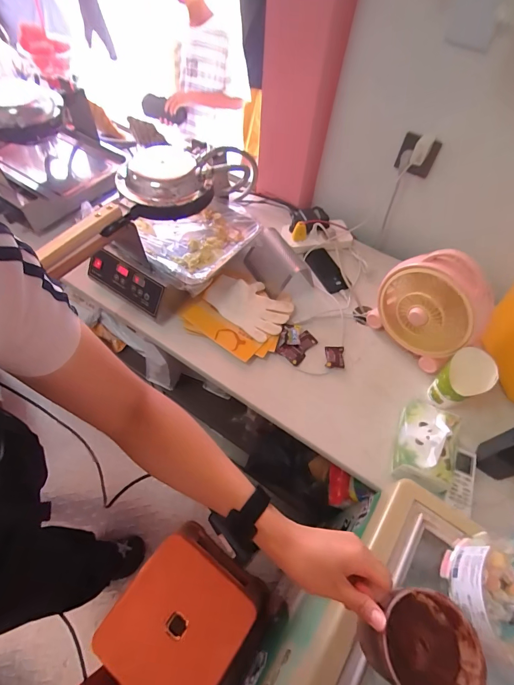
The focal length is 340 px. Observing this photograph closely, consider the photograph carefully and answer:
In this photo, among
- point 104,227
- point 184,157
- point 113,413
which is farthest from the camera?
point 184,157

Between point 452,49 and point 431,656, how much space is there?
99.7 cm

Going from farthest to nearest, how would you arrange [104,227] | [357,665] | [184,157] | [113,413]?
[184,157]
[104,227]
[357,665]
[113,413]

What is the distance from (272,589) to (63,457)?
87.0cm

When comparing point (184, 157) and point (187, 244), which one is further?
point (184, 157)

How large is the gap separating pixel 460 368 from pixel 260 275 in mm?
510

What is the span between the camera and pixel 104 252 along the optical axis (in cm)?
76.2

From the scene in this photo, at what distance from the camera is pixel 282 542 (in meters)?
0.37

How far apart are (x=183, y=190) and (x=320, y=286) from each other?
0.41 m

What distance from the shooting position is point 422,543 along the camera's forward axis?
0.52 m

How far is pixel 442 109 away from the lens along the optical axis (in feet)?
2.97

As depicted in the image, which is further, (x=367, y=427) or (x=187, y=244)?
(x=187, y=244)

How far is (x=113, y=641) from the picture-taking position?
73.3cm

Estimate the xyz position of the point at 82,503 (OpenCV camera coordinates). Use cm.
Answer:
(-62.0, 57.4, 122.4)

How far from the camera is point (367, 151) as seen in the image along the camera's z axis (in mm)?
1156

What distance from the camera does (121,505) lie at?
1250mm

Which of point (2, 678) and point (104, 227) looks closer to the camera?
point (104, 227)

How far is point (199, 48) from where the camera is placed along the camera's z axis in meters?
1.43

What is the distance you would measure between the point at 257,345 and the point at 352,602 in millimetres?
488

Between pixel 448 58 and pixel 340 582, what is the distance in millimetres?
974

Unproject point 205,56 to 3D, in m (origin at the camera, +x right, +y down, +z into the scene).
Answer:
(-0.215, -1.181, 1.422)

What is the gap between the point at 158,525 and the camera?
4.117 feet

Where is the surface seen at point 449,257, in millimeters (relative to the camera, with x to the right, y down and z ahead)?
(352, -156, 629)
